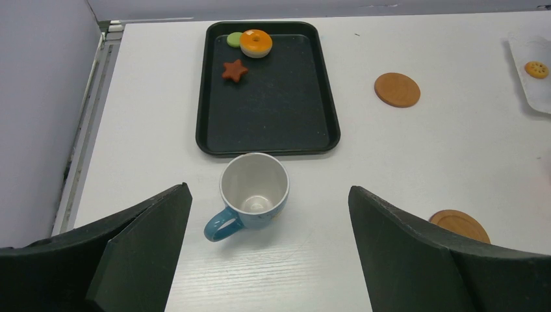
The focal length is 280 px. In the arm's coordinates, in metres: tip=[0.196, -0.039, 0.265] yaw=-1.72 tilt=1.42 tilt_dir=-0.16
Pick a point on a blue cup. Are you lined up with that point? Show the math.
Blue cup: at (255, 177)
Where the gripper would land if lowered vertically: (269, 272)
Offset right in the picture ≈ -0.021 m
Offset up in the picture ≈ 0.112 m
Picture right, in the arm's axes = (cos(yaw), sin(yaw)) = (cos(-1.72), sin(-1.72)) = (-0.149, -0.989)
Picture up, in the arm's axes = (-sin(yaw), cos(yaw)) = (0.989, -0.149)
Move = offset right × picture right + offset up × picture up = -0.021 × (-0.149, -0.989) + 0.112 × (0.989, -0.149) = (0.114, 0.004) m
New position = tip + move = (0.196, -0.039) + (0.114, 0.004) = (0.310, -0.035) m
Distance to move = √(0.114² + 0.004²) = 0.114 m
Lined up (within 0.02 m)? 0.114 ≥ 0.02, so no
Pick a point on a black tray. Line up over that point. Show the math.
Black tray: at (268, 114)
Where the gripper would land if lowered vertically: (269, 272)
Offset right in the picture ≈ -0.008 m
Offset up in the picture ≈ 0.271 m
Picture right, in the arm's axes = (cos(yaw), sin(yaw)) = (cos(-1.72), sin(-1.72)) = (-0.149, -0.989)
Picture up, in the arm's axes = (-sin(yaw), cos(yaw)) = (0.989, -0.149)
Move = offset right × picture right + offset up × picture up = -0.008 × (-0.149, -0.989) + 0.271 × (0.989, -0.149) = (0.269, -0.032) m
New position = tip + move = (0.196, -0.039) + (0.269, -0.032) = (0.465, -0.071) m
Distance to move = √(0.269² + (-0.032)²) = 0.271 m
Lined up to begin with (within 0.02 m)? 0.271 ≥ 0.02, so no
